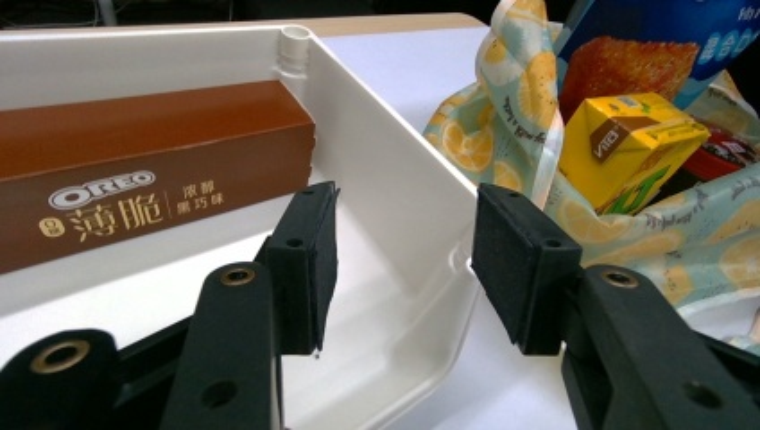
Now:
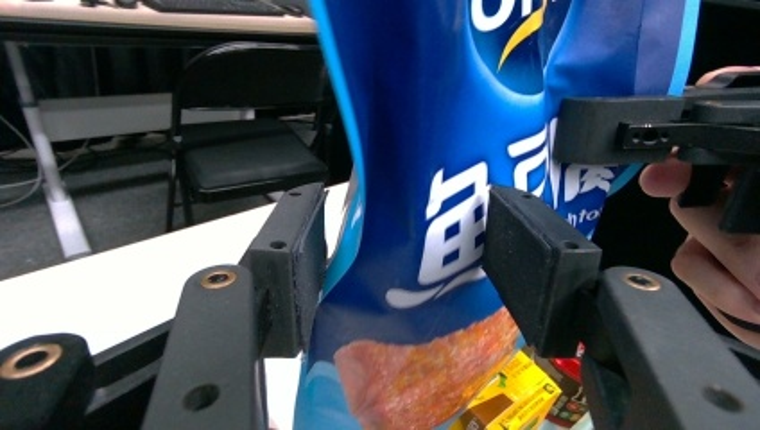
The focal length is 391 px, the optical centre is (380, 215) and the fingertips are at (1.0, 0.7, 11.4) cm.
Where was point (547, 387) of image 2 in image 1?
[696, 126]
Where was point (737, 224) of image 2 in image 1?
out of view
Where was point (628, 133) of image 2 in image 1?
out of view
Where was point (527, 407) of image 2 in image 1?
[677, 130]
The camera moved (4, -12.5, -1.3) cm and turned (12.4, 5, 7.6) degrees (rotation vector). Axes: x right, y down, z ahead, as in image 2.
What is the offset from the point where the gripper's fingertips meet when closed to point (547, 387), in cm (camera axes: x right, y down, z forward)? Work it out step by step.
Same point in image 1: (696, 126)
Lens distortion: small
Corrected for the turn = (696, 126) rotated by (-12.4, -5, -7.6) degrees = (626, 180)
Parallax in y = 180 - 387 = -207 px
Pixels from centre = 180 - 215 = -35 px
Depth = (focal length * move down - pixels from centre * move ahead) / parallax = (391 * (-12.5) - (-35) * (-1.3)) / (-207) = (-4887.5 - 45.5) / (-207) = -4933 / (-207) = 23.8 cm
Right of the camera: about 10.3 cm
Down from the camera: about 10.7 cm
Offset = (right, down, depth) - fingertips = (10.3, 10.7, 23.8) - (1.0, 0.7, 11.4) = (9.3, 10.0, 12.4) cm
Between the fingers? no
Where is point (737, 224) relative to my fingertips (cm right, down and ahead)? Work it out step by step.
Same point in image 1: out of view, so can't triangulate
Depth by eye: about 13.5 cm
Right of the camera: about 12.5 cm
Down from the camera: about 0.3 cm
Offset = (right, down, depth) - fingertips = (12.5, 0.3, 13.5) - (1.0, 0.7, 11.4) = (11.5, -0.4, 2.1) cm
Between the fingers? no
